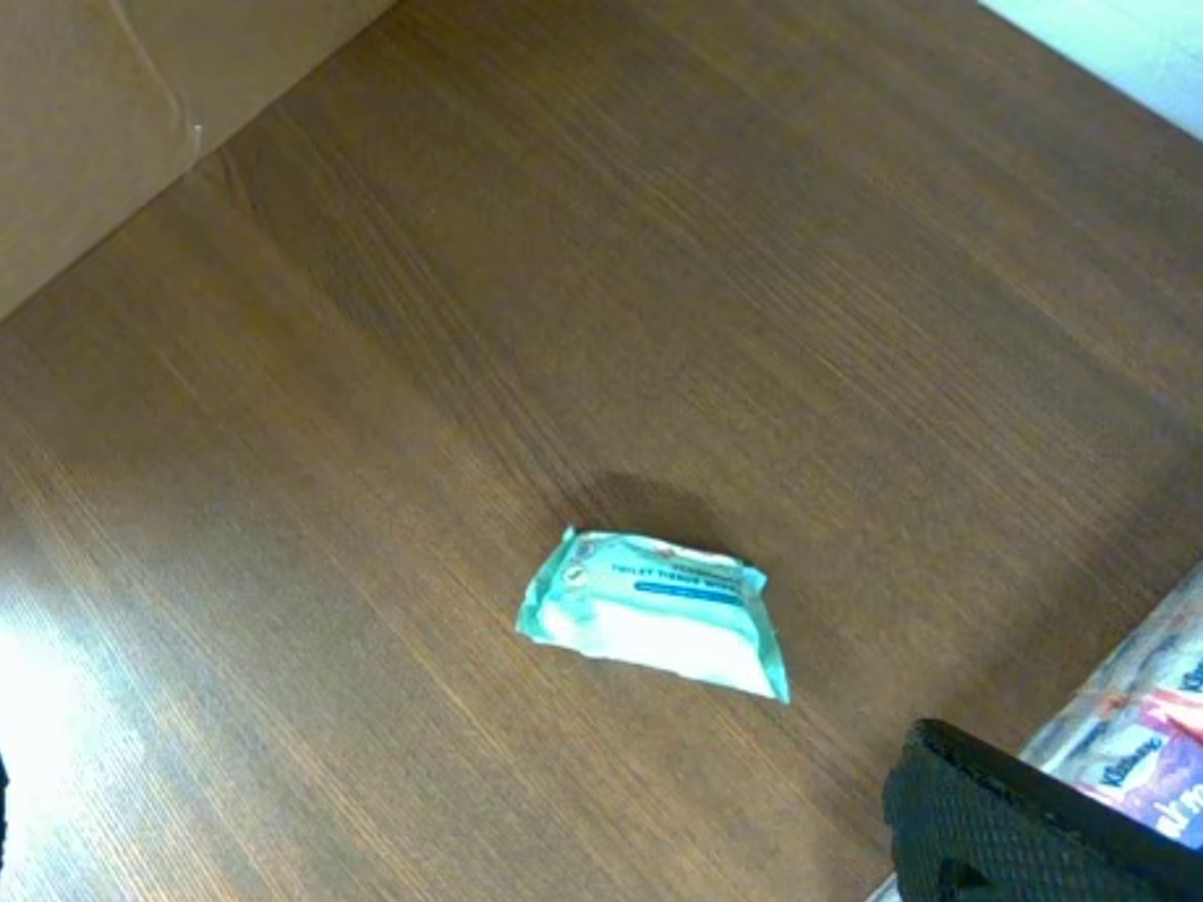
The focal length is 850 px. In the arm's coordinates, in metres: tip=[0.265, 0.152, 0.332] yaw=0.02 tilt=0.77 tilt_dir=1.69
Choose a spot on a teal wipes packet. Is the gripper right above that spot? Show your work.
Teal wipes packet: pixel (647, 602)
Spot straight below the gripper: (537, 752)
Error right in the picture ≈ 0.052 m
Error up in the picture ≈ 0.066 m
Picture right, in the arm's axes = (cos(yaw), sin(yaw)) = (cos(0.02), sin(0.02)) = (1.000, 0.020)
Picture up, in the arm's axes = (-sin(yaw), cos(yaw)) = (-0.020, 1.000)
Move = error right · picture right + error up · picture up = 0.052 · (1.000, 0.020) + 0.066 · (-0.020, 1.000) = (0.051, 0.067) m
Target = tip + move = (0.265, 0.152) + (0.051, 0.067) = (0.316, 0.219) m
Distance to move = √(0.051² + 0.067²) = 0.084 m
Lined up (within 0.02 m)? 0.084 ≥ 0.02, so no
